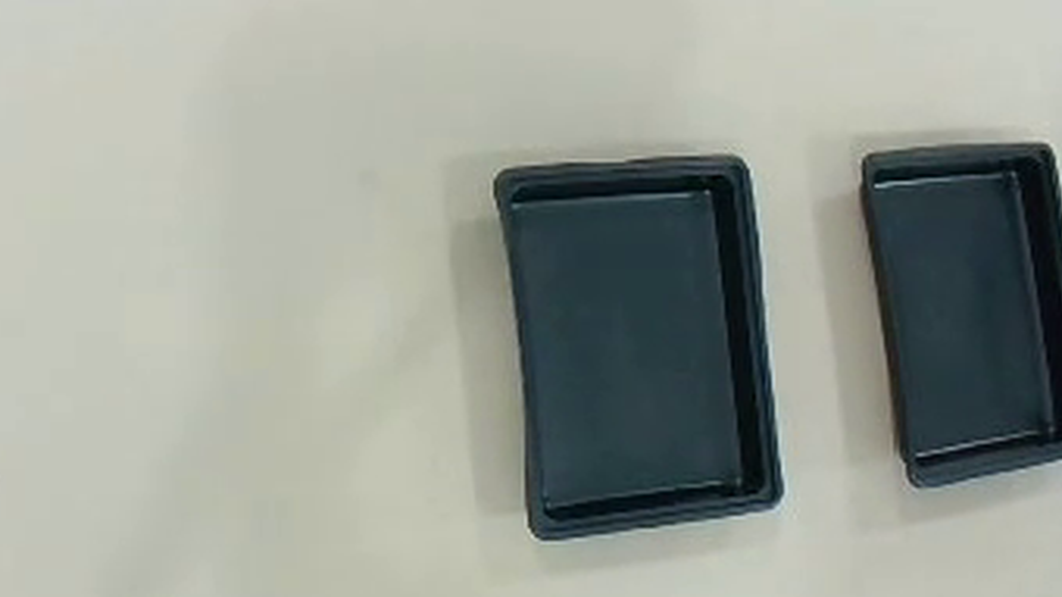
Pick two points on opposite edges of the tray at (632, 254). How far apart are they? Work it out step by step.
Physical size ≈ 18.9 cm
Edges: (622, 162), (656, 523)
Apparent size = √((656 − 622)² + (523 − 162)²) = 363 px
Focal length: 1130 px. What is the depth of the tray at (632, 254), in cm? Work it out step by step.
Depth = focal length × physical size / apparent size = 1130 × 18.9 / 363 = 58.8 cm
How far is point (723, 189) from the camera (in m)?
0.588
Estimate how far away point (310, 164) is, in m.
0.573
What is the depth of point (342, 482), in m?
0.585
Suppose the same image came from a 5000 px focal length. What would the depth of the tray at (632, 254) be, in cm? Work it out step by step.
Depth = focal length × physical size / apparent size = 5000 × 18.9 / 363 = 260.3 cm
